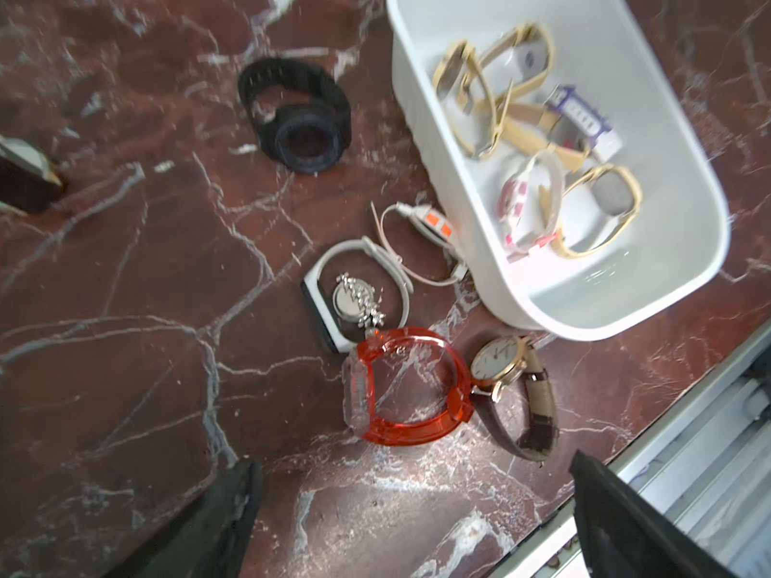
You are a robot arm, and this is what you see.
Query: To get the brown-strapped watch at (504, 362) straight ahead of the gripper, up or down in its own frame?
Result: Down.
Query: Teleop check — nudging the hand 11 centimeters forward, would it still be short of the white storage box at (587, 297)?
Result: Yes.
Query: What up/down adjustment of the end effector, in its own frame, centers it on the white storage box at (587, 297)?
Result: Down by 2.1 centimeters.
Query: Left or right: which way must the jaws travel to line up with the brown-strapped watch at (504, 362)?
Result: Right.
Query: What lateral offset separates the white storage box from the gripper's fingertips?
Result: Right by 12.1 centimeters.
